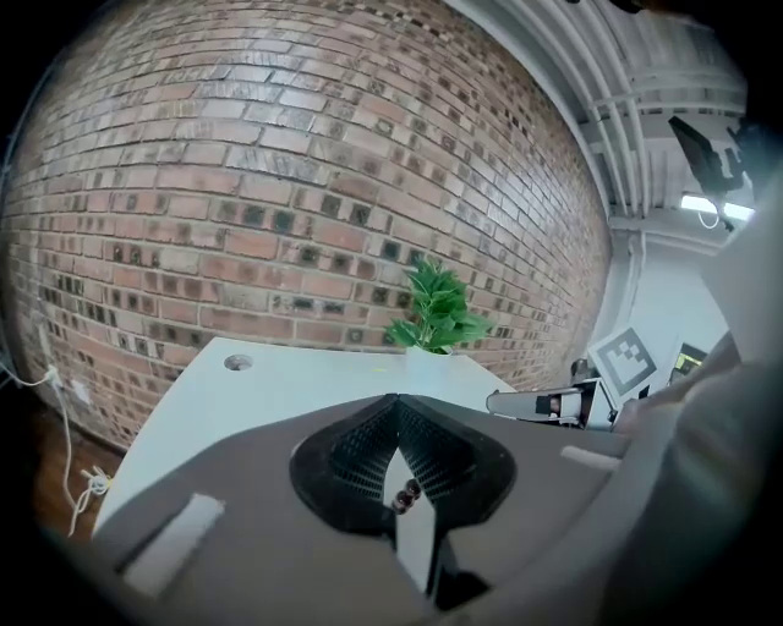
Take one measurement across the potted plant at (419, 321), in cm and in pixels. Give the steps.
True size: about 18.9 cm
Edge pixels: (393, 340), (465, 291)
Apparent size = sqrt((465 - 393)^2 + (340 - 291)^2) = 87 px
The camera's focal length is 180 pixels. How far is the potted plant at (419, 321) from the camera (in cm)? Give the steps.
Depth = focal length * true size / apparent size = 180 * 18.9 / 87 = 39.1 cm
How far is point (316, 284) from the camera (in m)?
0.409
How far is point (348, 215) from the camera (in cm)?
39.1
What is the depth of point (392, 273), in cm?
47.6
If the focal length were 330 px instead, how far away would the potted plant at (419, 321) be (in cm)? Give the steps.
Depth = focal length * true size / apparent size = 330 * 18.9 / 87 = 71.7 cm
